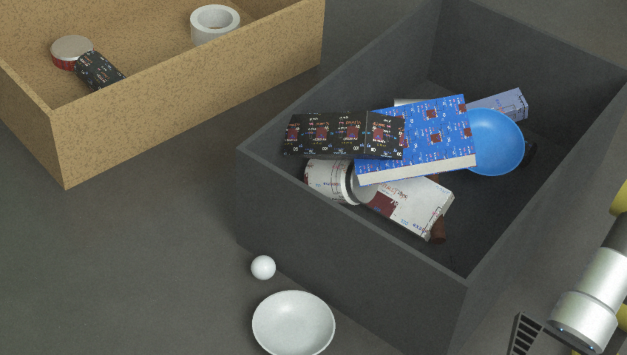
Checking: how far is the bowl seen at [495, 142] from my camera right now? Approx. 4.9 ft
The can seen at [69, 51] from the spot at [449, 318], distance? Approx. 3.2 ft
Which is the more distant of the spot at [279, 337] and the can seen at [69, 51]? The can seen at [69, 51]
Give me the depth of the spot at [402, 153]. Approx. 4.1 ft
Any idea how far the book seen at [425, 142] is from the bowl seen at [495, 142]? Approx. 0.9 ft
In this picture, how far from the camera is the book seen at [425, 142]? Approx. 4.2 ft
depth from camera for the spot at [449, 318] Approx. 3.7 ft
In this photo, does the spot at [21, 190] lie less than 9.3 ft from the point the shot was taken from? Yes
